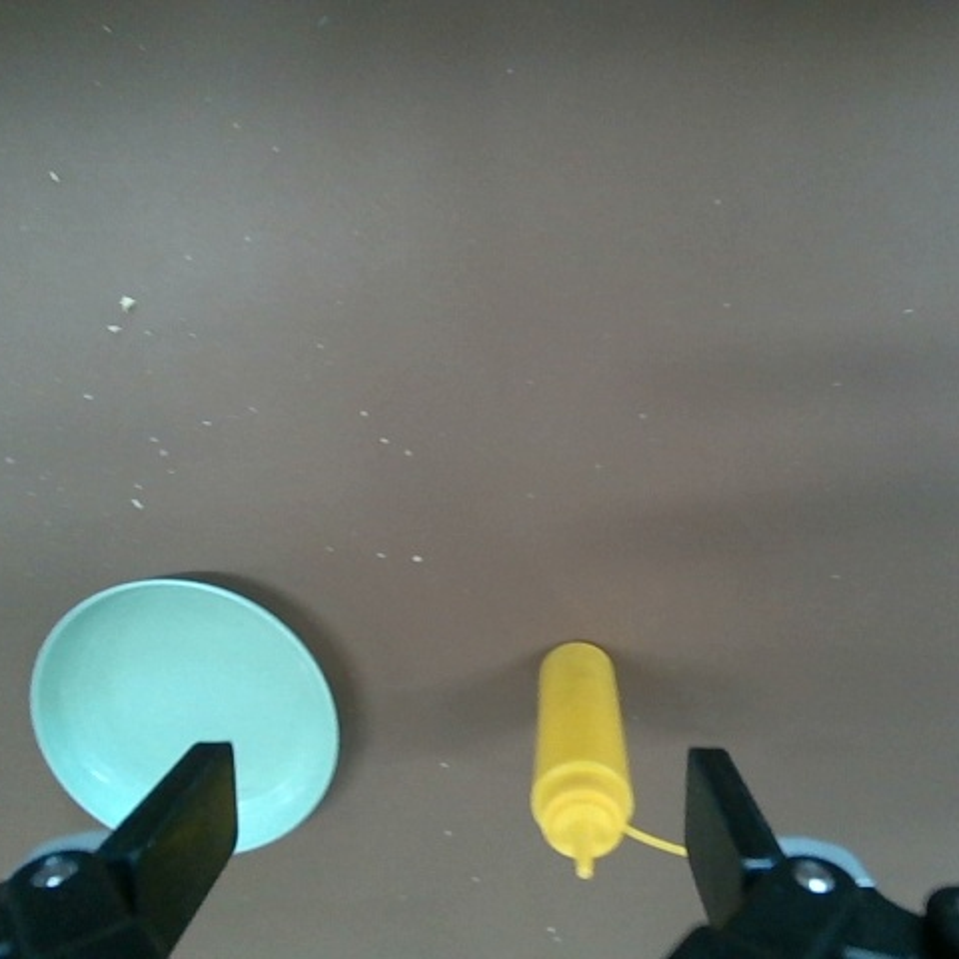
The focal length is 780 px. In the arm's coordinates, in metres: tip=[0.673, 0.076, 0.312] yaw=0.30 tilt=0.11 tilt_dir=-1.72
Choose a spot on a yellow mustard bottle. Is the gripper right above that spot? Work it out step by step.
Yellow mustard bottle: pixel (584, 804)
Spot straight below the gripper: (523, 469)
Error right in the picture ~ 0.033 m
Error up in the picture ~ -0.128 m
Picture right, in the arm's axes = (cos(yaw), sin(yaw)) = (cos(0.30), sin(0.30)) = (0.955, 0.296)
Picture up, in the arm's axes = (-sin(yaw), cos(yaw)) = (-0.296, 0.955)
Move = error right * picture right + error up * picture up = 0.033 * (0.955, 0.296) + (-0.128) * (-0.296, 0.955) = (0.069, -0.112) m
New position = tip + move = (0.673, 0.076) + (0.069, -0.112) = (0.742, -0.036) m
Distance to move = sqrt(0.069**2 + (-0.112)**2) = 0.132 m
Lined up (within 0.02 m)? 0.132 >= 0.02, so no
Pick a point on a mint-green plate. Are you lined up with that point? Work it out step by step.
Mint-green plate: pixel (158, 668)
Spot straight below the gripper: (523, 469)
Error right in the picture ~ -0.241 m
Error up in the picture ~ -0.134 m
Picture right, in the arm's axes = (cos(yaw), sin(yaw)) = (cos(0.30), sin(0.30)) = (0.955, 0.296)
Picture up, in the arm's axes = (-sin(yaw), cos(yaw)) = (-0.296, 0.955)
Move = error right * picture right + error up * picture up = -0.241 * (0.955, 0.296) + (-0.134) * (-0.296, 0.955) = (-0.190, -0.199) m
New position = tip + move = (0.673, 0.076) + (-0.190, -0.199) = (0.483, -0.123) m
Distance to move = sqrt((-0.190)**2 + (-0.199)**2) = 0.275 m
Lined up (within 0.02 m)? 0.275 >= 0.02, so no
